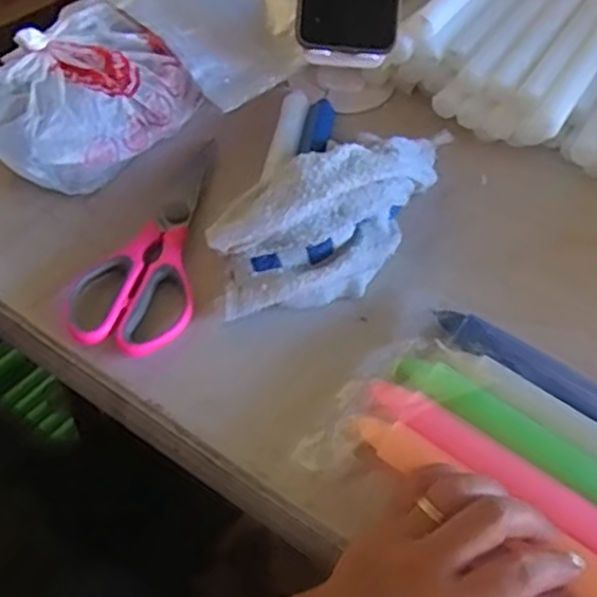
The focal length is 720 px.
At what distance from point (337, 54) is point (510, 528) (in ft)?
1.289

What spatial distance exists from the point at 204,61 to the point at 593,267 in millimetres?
333

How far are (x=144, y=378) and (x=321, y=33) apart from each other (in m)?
0.311

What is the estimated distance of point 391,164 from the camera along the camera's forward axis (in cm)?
49.4

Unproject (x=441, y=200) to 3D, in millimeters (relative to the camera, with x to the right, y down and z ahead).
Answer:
(111, -76, 550)

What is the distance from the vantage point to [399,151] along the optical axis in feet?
1.662

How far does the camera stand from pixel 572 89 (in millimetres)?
564

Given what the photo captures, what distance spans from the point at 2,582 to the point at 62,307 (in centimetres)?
61.5

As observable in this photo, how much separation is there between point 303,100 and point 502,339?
0.922 ft

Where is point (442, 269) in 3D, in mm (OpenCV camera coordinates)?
(103, -21, 510)

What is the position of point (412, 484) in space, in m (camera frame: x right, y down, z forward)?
(0.056, 0.090, 0.358)

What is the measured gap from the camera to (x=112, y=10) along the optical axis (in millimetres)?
556

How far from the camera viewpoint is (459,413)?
0.414m

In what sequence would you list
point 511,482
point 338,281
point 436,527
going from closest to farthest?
point 436,527
point 511,482
point 338,281

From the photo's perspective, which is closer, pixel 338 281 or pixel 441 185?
pixel 338 281

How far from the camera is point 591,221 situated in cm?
53.8

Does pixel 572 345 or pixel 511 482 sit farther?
pixel 572 345

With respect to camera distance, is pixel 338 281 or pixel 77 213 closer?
pixel 338 281

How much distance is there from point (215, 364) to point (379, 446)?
113 millimetres

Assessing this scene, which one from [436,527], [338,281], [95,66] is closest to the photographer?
[436,527]

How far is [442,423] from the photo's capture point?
0.410 m

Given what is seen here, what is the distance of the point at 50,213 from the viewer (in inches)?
21.04

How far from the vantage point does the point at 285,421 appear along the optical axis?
0.420 meters
